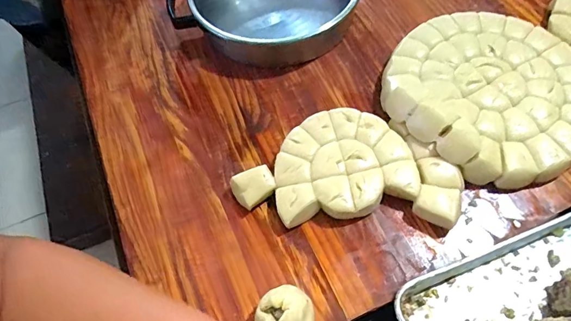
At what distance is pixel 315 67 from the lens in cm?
72.6

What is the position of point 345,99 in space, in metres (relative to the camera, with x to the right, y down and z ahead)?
(0.106, -0.108, 0.699)

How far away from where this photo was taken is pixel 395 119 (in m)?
0.610

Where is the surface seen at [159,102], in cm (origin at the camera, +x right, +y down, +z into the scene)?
(-22.6, -10.5, 70.8)

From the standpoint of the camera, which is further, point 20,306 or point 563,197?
point 563,197

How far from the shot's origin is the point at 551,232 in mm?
580

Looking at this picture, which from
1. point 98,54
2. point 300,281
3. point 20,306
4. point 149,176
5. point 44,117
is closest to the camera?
point 20,306

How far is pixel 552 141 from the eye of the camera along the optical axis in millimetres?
578

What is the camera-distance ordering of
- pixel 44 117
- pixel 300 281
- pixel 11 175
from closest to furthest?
1. pixel 300 281
2. pixel 44 117
3. pixel 11 175

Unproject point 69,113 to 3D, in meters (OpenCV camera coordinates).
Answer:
(-0.702, -0.151, 1.281)

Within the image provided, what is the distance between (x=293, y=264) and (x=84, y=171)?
1.058m

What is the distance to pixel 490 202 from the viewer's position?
580 millimetres

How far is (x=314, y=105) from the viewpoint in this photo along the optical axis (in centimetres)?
69.8

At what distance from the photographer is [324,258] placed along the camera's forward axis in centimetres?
56.2

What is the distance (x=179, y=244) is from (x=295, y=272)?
179mm

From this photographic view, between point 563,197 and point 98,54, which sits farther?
point 98,54

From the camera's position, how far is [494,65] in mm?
643

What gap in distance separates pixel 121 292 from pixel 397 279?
386mm

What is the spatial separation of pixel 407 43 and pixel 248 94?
0.293m

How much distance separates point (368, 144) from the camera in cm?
59.9

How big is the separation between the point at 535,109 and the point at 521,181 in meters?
0.119

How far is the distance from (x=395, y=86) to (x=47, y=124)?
1.176 metres

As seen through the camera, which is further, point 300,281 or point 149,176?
point 149,176
